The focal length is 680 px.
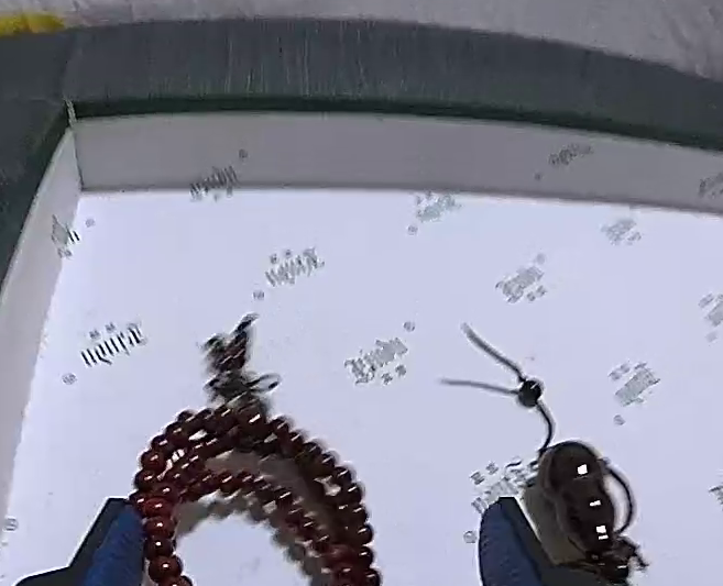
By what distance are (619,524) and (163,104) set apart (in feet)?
0.605

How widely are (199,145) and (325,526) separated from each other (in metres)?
0.136

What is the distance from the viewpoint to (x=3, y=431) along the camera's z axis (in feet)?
0.467

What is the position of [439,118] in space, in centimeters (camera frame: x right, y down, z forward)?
(2.7, -6.0, 22.7)

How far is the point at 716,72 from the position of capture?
1.457 ft

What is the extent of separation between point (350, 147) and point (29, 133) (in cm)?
14.2

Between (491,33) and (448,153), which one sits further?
(491,33)

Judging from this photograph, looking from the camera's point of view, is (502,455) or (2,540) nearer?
(2,540)

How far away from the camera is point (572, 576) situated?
0.297 ft

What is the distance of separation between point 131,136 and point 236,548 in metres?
0.140

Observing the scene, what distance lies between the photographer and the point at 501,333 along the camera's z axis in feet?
0.647

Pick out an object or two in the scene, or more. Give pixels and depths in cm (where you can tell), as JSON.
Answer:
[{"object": "dark red bead bracelet", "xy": [264, 581]}, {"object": "white tray", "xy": [424, 174], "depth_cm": 23.9}]

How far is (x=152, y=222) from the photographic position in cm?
21.3

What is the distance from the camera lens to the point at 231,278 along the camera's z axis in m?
0.200

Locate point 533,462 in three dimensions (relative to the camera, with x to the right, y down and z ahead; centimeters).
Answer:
(4.4, 4.3, 16.6)

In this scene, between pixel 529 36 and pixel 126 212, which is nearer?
pixel 126 212

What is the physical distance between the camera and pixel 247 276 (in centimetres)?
20.0

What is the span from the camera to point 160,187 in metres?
0.227
